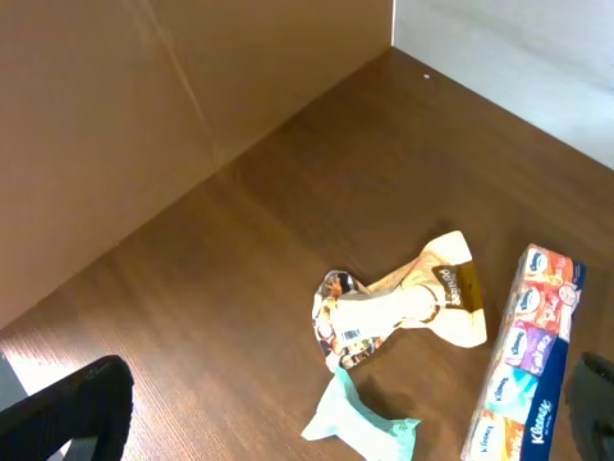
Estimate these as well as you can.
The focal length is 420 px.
Prompt: Does nudging the colourful tissue pack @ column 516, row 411 toward the right edge of the picture mean closing in on the teal packet @ column 380, row 437 sideways?
Response: No.

Prompt: To come at the colourful tissue pack from its side facing the gripper, should you approach it from its left or right, in the camera's view?
Response: Left.

Prompt: Suppose the photo is turned upside down. Does the beige snack packet @ column 425, row 296 end up nearer the bottom than the teal packet @ column 380, row 437?
Response: Yes.

